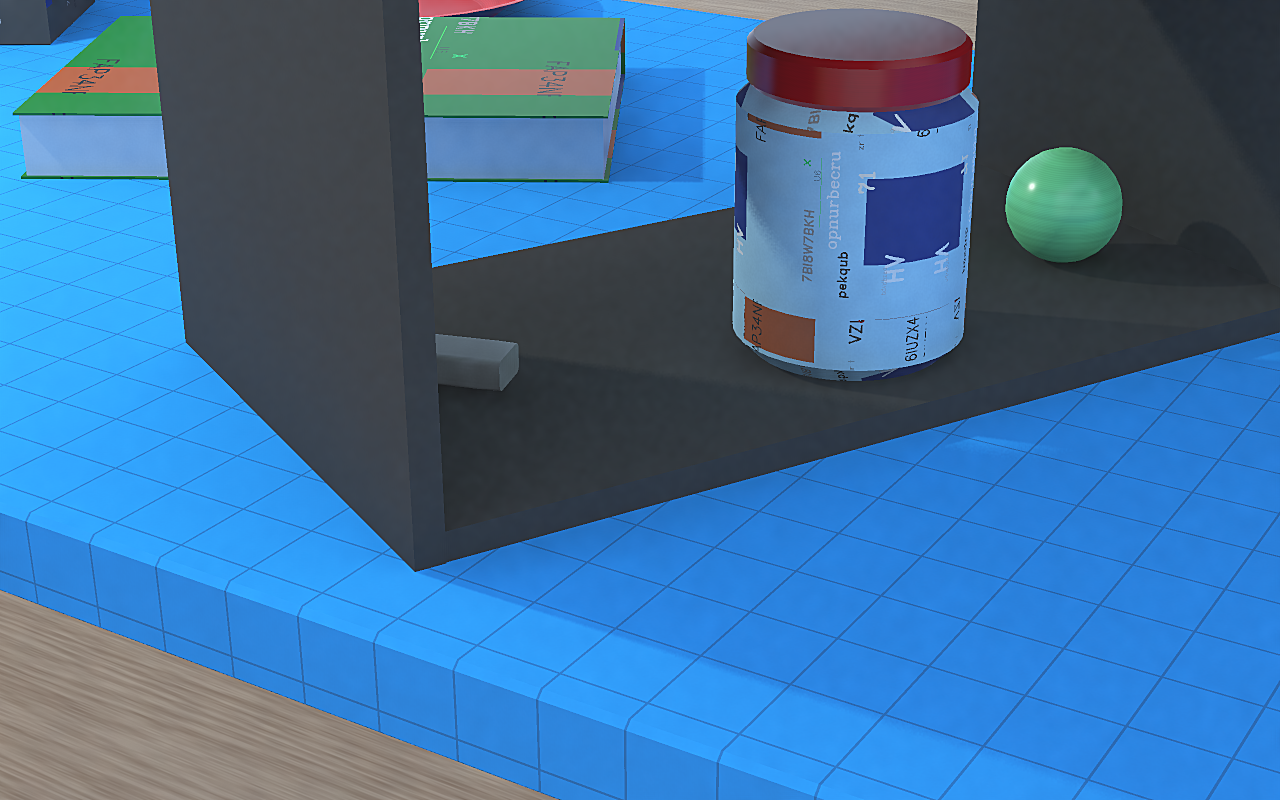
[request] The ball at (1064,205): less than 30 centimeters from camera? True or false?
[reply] False.
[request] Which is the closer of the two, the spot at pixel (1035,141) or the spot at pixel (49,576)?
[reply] The spot at pixel (49,576).
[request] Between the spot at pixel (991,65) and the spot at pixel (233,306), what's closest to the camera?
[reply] The spot at pixel (233,306).
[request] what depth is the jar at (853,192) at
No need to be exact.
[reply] 58 centimeters.
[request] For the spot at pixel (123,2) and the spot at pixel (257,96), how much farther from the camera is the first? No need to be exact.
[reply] 56 centimeters.
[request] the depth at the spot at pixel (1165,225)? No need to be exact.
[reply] 73 centimeters.
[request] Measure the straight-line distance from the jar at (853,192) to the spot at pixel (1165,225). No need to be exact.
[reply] 19 centimeters.
